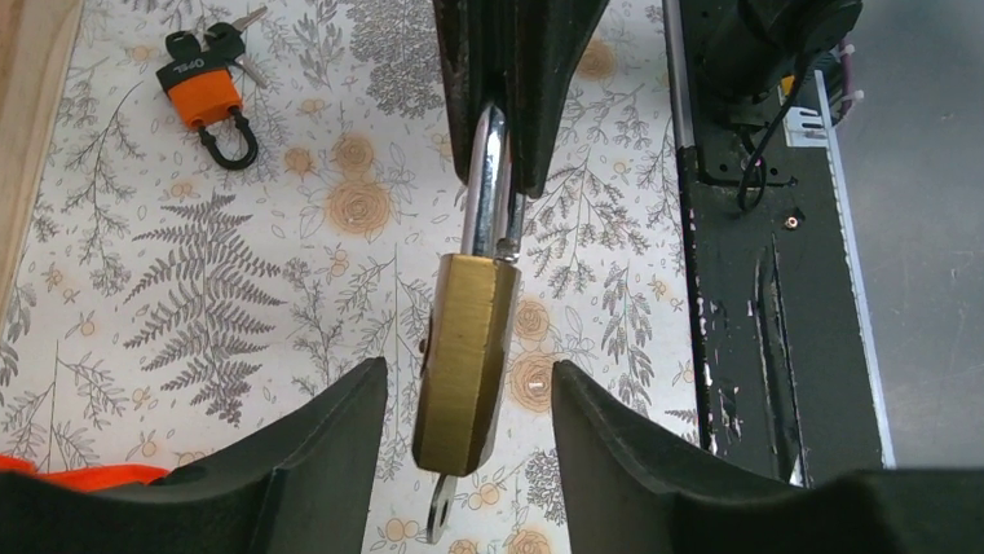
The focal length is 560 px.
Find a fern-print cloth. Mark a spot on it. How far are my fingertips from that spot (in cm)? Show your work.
Where the fingertips would meet: pixel (469, 368), depth ≈ 14.9 cm
Fern-print cloth: pixel (213, 285), depth ≈ 36.3 cm
Forward = object depth − fingertip depth = 36.3 − 14.9 = 21.4 cm
Right of the fingertips ≈ -17.1 cm
Down from the fingertips ≈ -2.7 cm
Distance = √(forward² + right² + down²) = √(21.4² + (-17.1)² + (-2.7)²) = 27.5 cm
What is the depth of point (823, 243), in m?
0.410
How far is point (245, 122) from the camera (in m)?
0.389
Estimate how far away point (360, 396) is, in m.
0.115
